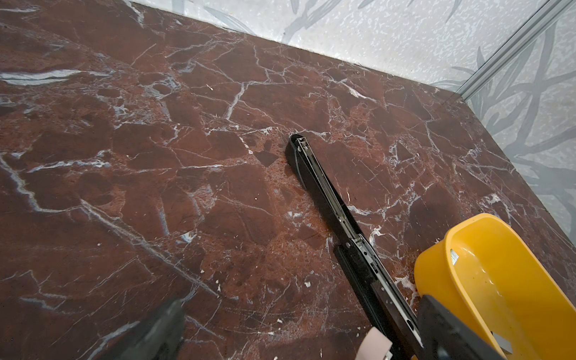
Let me check the distance from the spot at (173, 99) to the spot at (88, 263). Answer in cm. Reply in plain English.
Answer: Around 19.0 cm.
am i right that the spot at (157, 147) is further from camera than the spot at (88, 263)
(Y/N)
Answer: Y.
Not the pixel distance, the real one: how far is the spot at (302, 20) from the spot at (397, 238)? Answer in cm. Reply in plain English.
Answer: They're about 43.0 cm apart.
